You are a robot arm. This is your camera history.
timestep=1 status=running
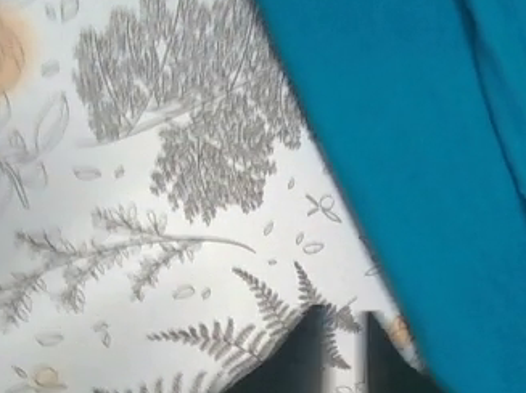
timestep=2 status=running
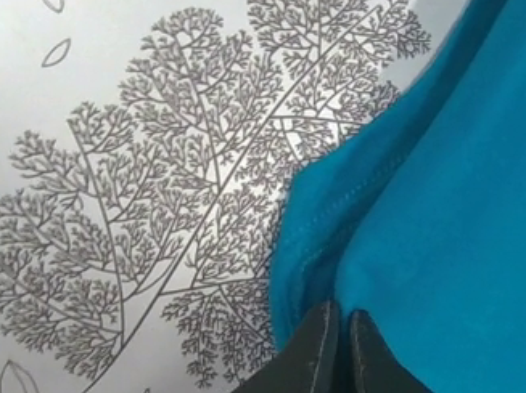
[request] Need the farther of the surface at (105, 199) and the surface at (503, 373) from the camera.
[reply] the surface at (503, 373)
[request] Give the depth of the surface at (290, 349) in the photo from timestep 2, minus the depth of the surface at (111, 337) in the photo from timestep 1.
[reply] -0.135 meters
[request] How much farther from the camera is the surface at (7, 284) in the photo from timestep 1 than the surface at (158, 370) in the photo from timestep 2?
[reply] 0.072 meters
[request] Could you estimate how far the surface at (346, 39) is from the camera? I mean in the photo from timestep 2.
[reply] 0.165 meters
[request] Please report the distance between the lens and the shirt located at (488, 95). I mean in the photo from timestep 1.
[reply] 0.299 meters
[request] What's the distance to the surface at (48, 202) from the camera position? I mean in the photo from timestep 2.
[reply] 0.147 meters
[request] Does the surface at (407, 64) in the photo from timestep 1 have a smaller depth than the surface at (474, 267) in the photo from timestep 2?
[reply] no
